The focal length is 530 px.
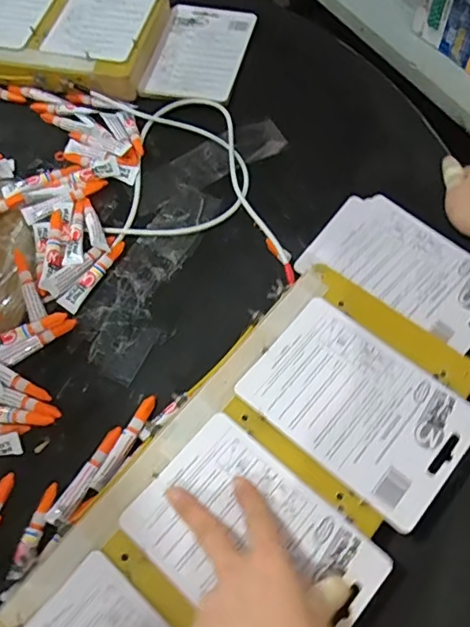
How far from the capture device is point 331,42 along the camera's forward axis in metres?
0.662

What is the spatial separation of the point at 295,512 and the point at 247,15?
0.614 m

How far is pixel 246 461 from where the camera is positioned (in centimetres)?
39.6

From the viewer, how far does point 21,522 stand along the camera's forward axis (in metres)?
0.412

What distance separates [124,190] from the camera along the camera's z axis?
0.570m

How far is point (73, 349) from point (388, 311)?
28.6 centimetres

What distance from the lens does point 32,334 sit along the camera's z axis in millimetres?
482

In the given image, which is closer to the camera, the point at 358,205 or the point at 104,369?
the point at 104,369

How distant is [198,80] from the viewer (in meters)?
0.633

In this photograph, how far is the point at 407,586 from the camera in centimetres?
39.2

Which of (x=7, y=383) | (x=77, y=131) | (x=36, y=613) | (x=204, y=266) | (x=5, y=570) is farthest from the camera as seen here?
(x=77, y=131)

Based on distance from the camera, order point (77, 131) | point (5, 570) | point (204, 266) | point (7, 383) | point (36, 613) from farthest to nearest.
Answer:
point (77, 131)
point (204, 266)
point (7, 383)
point (5, 570)
point (36, 613)

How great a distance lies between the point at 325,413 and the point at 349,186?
263mm

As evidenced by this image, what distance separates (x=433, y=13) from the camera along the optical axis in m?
0.622

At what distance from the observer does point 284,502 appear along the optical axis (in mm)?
381

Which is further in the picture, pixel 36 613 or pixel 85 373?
pixel 85 373

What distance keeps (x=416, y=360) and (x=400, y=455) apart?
8.0 cm

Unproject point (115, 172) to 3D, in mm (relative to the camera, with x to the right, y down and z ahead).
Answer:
(-130, -153, 573)

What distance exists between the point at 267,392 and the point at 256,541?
12.0cm

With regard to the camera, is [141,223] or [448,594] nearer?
[448,594]

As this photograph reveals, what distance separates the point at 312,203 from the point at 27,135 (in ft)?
1.127

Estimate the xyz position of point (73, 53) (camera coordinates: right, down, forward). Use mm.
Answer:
(-193, -310, 628)

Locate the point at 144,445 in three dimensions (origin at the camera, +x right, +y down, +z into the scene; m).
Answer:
(-0.072, 0.105, 0.420)
